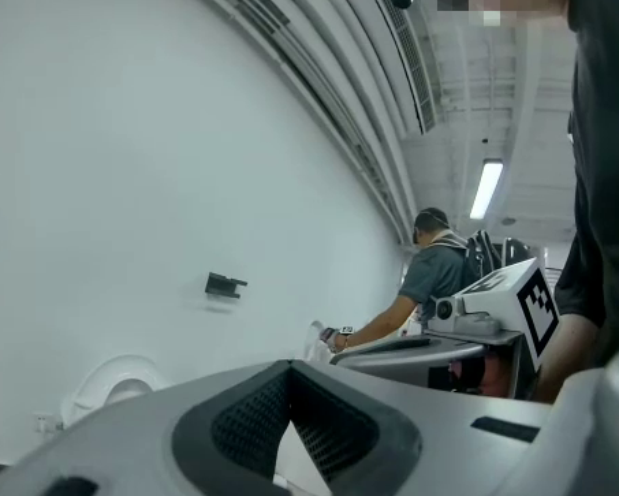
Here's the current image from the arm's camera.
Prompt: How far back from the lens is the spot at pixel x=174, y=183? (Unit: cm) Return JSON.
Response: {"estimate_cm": 74.7}

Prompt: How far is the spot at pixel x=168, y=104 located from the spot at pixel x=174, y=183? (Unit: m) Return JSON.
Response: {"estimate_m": 0.369}

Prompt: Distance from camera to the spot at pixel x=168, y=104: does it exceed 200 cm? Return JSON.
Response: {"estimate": false}

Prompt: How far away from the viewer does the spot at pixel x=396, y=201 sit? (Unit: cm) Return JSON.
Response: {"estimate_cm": 261.5}

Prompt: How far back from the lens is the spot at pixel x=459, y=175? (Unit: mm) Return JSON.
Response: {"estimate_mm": 2303}

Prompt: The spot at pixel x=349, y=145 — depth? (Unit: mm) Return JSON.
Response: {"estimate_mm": 1919}

